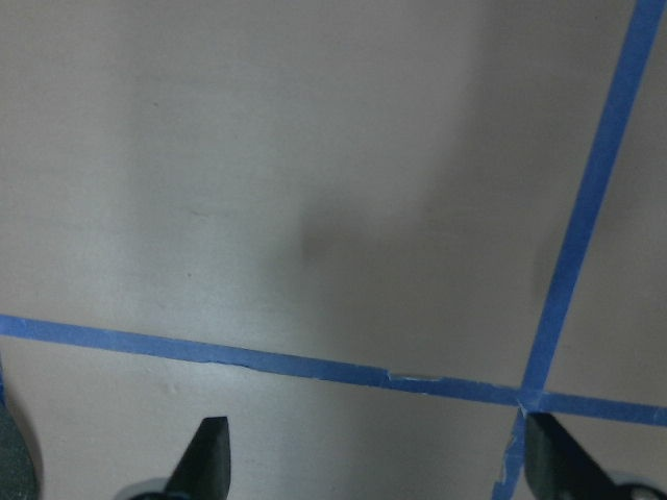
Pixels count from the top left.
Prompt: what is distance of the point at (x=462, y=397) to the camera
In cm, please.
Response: Approx. 21.2 cm.

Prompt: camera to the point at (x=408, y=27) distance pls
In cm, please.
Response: Approx. 16.6 cm.

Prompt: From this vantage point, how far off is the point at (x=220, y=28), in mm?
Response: Approx. 168 mm.

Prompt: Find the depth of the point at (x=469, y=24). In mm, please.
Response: Approx. 165 mm.

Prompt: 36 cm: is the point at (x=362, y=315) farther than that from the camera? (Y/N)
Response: N.

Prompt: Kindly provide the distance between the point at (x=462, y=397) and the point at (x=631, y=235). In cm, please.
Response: Approx. 9.5 cm.

